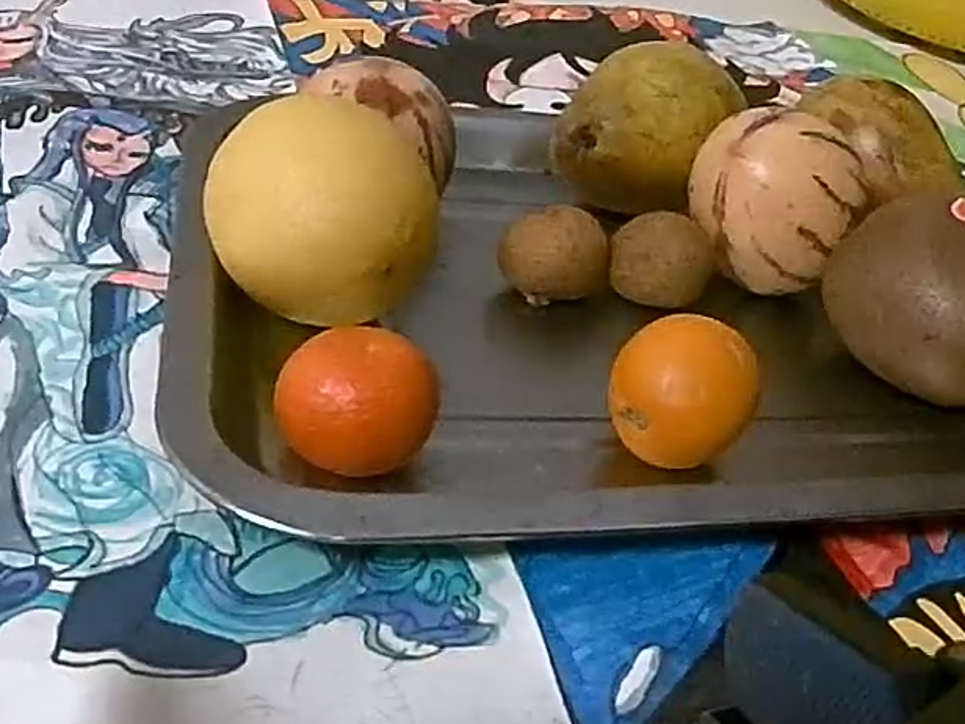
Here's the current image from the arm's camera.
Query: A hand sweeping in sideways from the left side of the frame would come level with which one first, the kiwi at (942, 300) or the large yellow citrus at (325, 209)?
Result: the large yellow citrus
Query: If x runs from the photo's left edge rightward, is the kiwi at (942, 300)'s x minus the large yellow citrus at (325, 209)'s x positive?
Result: yes
